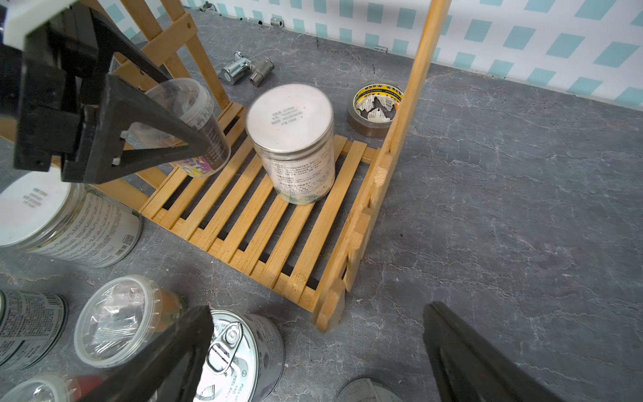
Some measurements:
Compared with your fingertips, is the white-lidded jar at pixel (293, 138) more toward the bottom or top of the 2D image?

top

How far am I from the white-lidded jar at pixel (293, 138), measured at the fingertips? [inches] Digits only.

5.9

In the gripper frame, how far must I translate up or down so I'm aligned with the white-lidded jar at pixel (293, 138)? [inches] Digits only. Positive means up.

1.5

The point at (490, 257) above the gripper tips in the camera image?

yes

